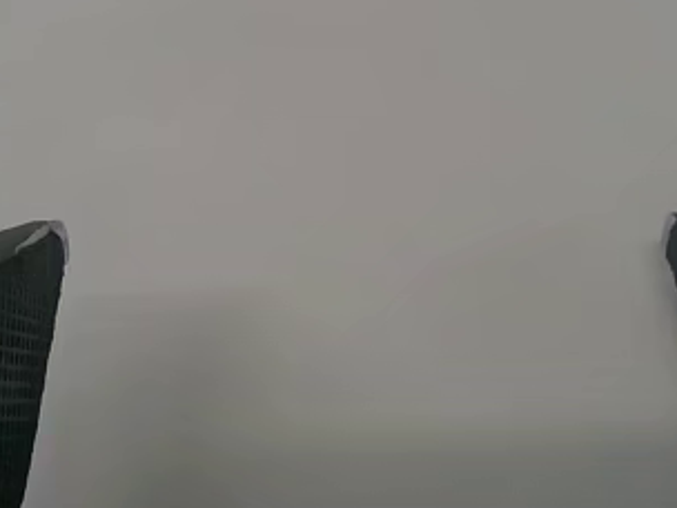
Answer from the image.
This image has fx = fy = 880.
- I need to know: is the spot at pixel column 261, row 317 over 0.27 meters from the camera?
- no
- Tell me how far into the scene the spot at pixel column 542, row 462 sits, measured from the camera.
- approx. 9.5 centimeters
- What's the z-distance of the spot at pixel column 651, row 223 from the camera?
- approx. 11.0 centimeters
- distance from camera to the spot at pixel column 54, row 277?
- approx. 9.4 centimeters
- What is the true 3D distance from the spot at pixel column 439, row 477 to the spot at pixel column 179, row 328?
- approx. 3.7 centimeters
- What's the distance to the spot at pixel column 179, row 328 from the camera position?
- approx. 11.1 centimeters
